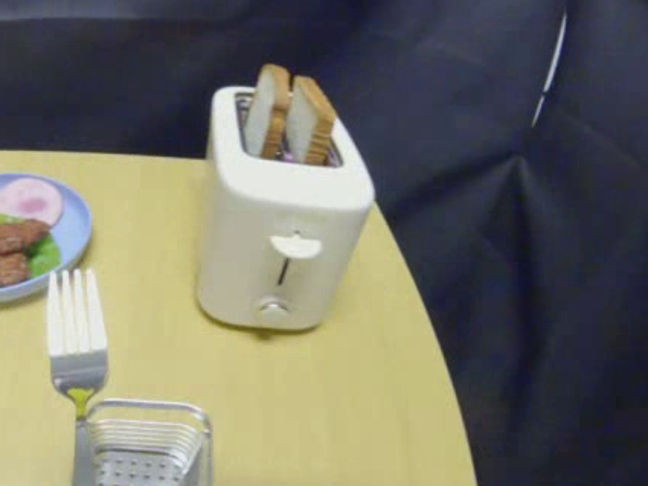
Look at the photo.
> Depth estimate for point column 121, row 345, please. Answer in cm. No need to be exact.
39
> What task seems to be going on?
Bread is being toasted, or is about to be, in a toaster.
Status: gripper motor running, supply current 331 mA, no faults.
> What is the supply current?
The supply current is 331 mA.
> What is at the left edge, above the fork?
A blue plate of food
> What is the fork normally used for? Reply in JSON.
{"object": "fork", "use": "picking up and eating food"}
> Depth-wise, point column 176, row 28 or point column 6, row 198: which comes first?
point column 6, row 198
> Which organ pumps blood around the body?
The heart
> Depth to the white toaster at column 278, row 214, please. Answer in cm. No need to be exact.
35
